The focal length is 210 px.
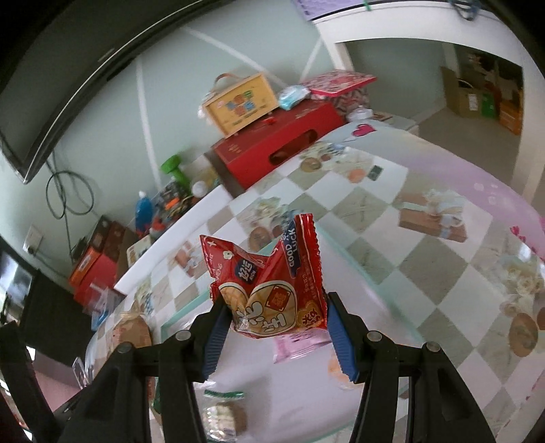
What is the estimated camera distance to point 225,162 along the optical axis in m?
0.482

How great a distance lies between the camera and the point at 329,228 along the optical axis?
0.929ft

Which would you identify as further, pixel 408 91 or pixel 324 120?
pixel 408 91

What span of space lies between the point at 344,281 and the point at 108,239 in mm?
717

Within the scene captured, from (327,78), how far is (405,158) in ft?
1.492

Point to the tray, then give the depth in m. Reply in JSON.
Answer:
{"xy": [177, 318], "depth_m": 0.288}

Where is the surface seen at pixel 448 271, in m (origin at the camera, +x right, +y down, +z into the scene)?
(0.184, 0.034, 0.167)

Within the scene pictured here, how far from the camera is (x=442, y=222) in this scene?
0.620 feet

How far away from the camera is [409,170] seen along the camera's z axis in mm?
230

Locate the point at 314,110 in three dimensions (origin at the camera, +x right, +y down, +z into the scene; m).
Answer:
(0.100, -0.336, 0.464)

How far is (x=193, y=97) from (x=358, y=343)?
72.3 centimetres

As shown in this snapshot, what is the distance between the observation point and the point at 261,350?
0.738ft

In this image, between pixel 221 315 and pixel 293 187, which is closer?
pixel 221 315

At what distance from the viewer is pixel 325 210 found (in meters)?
0.305

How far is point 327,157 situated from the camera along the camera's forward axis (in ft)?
1.200

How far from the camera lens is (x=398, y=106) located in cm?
82.8

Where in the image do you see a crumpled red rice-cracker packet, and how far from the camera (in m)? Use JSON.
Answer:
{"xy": [272, 290], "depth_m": 0.099}

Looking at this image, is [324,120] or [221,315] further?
[324,120]

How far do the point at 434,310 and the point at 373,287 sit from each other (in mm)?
76
